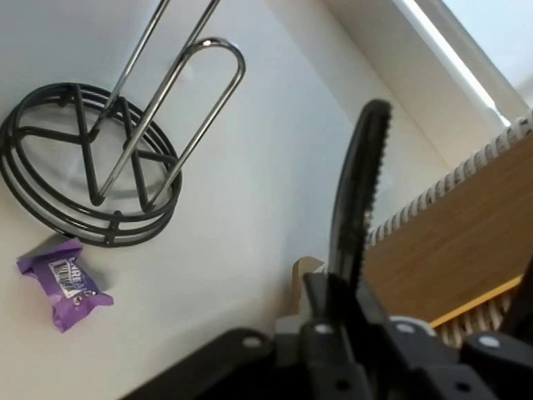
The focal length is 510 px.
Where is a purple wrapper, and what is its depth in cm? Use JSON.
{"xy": [73, 292], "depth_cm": 37.5}
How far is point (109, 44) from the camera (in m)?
0.59
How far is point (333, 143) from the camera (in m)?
0.78
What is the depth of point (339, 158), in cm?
76.3
